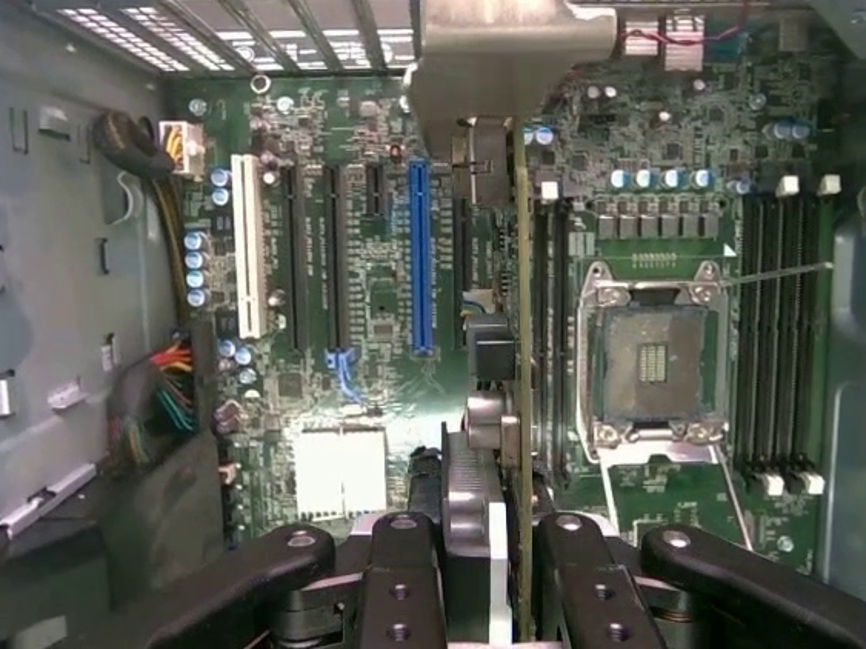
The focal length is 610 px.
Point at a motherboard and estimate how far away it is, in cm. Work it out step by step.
Position in the image: (343, 260)
Endpoints: (192, 289), (828, 297)
Size in pixels = √((828 - 192)² + (297 - 289)²) = 636 px
Actual size ≈ 31.7 cm
Distance = focal length × actual size / size in pixels = 610 × 31.7 / 636 = 30.4 cm
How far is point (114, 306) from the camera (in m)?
0.246
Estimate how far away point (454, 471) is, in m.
0.121
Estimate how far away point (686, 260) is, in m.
0.300
